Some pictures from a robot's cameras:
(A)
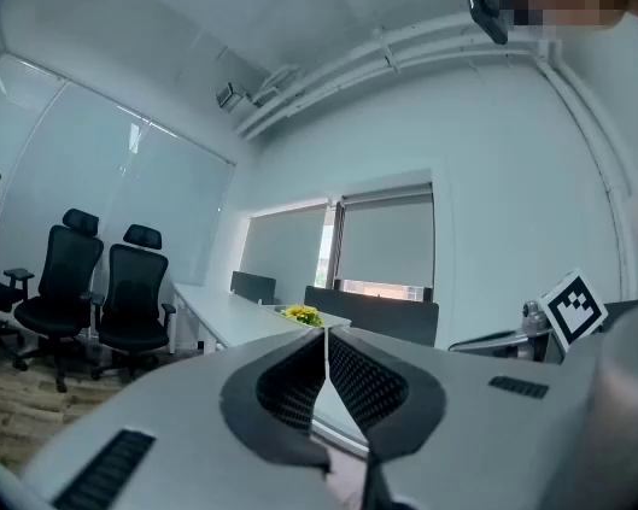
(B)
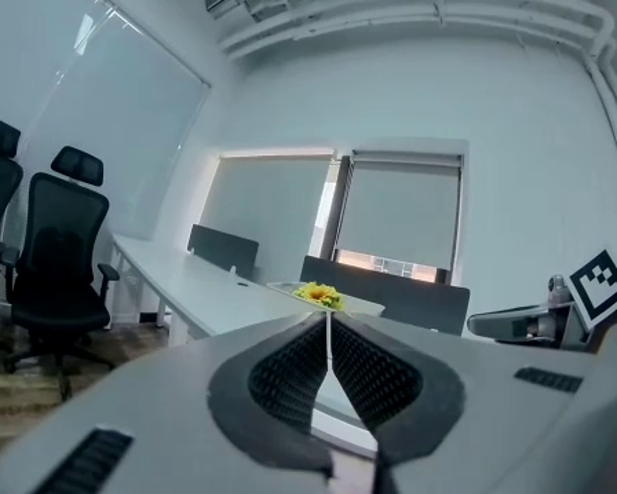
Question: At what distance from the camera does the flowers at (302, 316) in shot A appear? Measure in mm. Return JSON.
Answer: {"estimate_mm": 759}

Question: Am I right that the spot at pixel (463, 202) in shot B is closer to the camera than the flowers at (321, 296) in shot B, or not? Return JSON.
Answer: {"estimate": false}

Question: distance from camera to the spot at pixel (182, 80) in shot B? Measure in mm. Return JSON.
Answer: {"estimate_mm": 1349}

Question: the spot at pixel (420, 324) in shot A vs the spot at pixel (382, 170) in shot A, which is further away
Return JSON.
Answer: {"estimate": "spot at pixel (382, 170) in shot A"}

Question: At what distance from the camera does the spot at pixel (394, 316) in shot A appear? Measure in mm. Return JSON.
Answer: {"estimate_mm": 817}

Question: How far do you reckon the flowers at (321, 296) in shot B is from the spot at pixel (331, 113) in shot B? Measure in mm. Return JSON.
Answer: {"estimate_mm": 1210}

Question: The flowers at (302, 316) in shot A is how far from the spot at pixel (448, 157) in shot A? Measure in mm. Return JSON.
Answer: {"estimate_mm": 1177}

